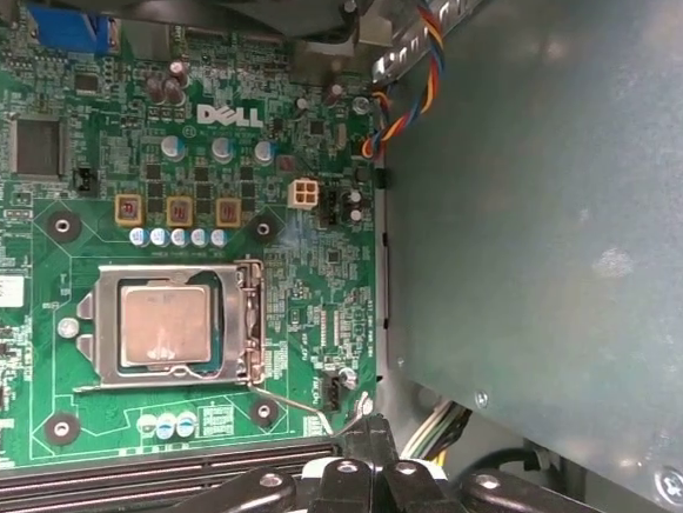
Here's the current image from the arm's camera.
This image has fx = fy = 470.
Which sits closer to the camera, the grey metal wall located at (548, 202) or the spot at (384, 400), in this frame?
The grey metal wall located at (548, 202).
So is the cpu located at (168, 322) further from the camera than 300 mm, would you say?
No.
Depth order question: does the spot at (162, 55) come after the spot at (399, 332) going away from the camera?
No.
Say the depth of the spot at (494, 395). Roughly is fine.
137 mm.
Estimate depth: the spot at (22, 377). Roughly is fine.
165 mm.
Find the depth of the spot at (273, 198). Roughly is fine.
193 mm.
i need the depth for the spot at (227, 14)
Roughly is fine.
139 mm.
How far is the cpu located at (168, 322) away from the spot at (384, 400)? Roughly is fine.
103 mm.
